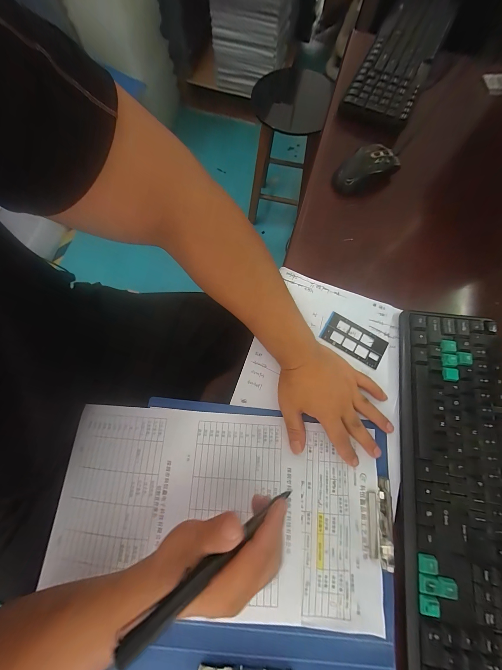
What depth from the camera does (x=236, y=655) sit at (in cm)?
26.3

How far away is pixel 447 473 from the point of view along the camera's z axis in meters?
0.308

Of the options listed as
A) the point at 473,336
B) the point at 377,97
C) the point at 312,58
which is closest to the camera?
the point at 473,336

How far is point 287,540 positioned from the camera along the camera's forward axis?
11.53 inches

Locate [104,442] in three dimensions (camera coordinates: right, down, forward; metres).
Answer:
(-0.188, 0.138, 0.323)

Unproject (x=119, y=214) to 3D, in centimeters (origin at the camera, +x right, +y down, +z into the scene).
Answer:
(-10.3, -9.4, 19.9)

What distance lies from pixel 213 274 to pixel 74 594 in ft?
1.052

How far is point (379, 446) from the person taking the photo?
1.072 ft

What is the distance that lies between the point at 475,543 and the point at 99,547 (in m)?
0.424

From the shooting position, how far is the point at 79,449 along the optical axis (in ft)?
1.071

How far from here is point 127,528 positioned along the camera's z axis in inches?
11.38

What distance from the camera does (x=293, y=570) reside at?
284mm

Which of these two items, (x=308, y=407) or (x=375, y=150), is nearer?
(x=308, y=407)

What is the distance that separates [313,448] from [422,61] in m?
0.707

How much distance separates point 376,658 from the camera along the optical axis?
27.2 centimetres

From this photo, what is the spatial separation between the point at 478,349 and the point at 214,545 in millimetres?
390

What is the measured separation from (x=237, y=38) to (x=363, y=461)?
147.2 cm

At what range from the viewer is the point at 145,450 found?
31.5 cm

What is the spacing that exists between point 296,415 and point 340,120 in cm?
56.4

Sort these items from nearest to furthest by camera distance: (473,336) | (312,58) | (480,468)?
(480,468) < (473,336) < (312,58)

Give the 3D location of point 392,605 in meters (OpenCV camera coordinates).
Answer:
(0.158, 0.304, 0.285)

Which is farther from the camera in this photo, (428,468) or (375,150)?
(375,150)

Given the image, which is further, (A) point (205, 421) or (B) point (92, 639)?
(A) point (205, 421)
